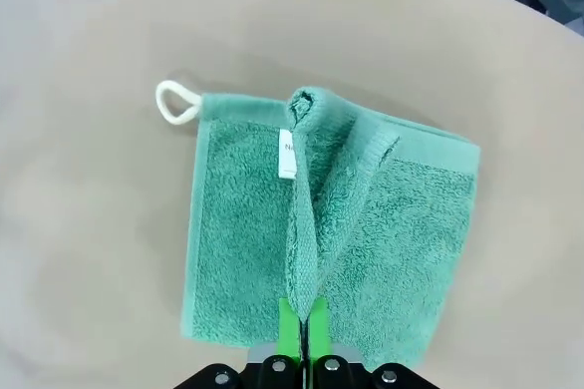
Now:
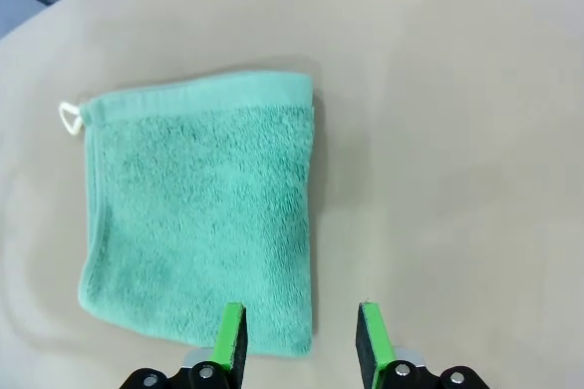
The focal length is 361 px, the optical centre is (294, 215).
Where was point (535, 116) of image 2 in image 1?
[573, 193]
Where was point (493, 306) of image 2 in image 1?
[526, 316]
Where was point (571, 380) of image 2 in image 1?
[553, 364]
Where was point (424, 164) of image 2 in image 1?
[513, 219]
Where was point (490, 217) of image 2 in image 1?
[538, 258]
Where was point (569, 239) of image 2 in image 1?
[571, 273]
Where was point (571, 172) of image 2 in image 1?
[581, 230]
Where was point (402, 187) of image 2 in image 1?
[498, 234]
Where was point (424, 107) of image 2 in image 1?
[522, 178]
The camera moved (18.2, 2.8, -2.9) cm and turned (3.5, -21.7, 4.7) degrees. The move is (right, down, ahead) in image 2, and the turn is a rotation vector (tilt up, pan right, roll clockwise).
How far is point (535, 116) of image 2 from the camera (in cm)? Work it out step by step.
Same point in image 1: (573, 193)
Lens distortion: too large to triangulate
Estimated depth ≈ 17.6 cm
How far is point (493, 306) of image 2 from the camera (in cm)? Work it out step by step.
Same point in image 1: (526, 316)
Lens distortion: too large to triangulate
Estimated depth ≈ 20.1 cm
